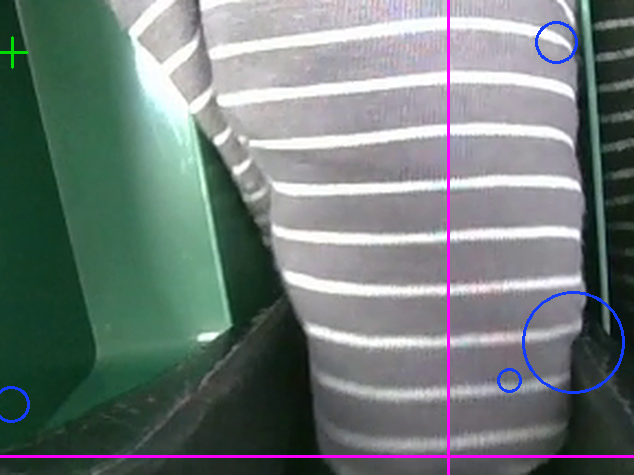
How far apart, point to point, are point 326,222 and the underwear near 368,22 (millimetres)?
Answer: 26 mm.
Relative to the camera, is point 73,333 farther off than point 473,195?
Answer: Yes.
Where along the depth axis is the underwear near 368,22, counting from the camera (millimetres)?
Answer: 103 mm.
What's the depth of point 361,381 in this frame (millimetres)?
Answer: 116 mm.
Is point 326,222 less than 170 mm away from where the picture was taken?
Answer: Yes.
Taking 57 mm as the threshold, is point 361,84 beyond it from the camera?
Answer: Yes.
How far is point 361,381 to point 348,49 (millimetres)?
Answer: 44 mm.
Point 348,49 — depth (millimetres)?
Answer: 104 mm.
